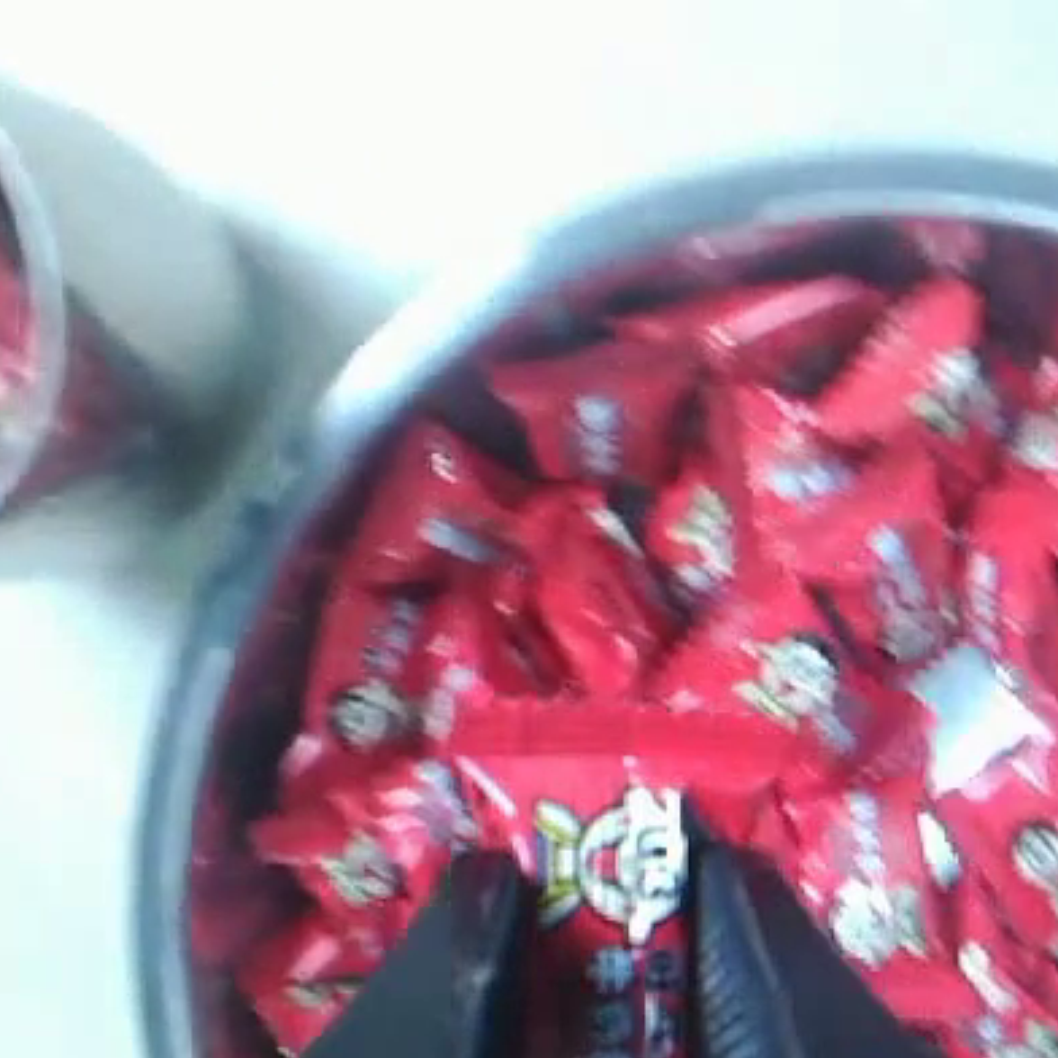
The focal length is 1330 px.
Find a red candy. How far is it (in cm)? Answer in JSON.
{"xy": [597, 406], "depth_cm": 20.5}
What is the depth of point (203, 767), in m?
0.208
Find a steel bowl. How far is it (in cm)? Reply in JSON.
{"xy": [230, 713], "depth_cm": 21.0}
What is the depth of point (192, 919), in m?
0.212
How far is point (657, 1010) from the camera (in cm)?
10.9
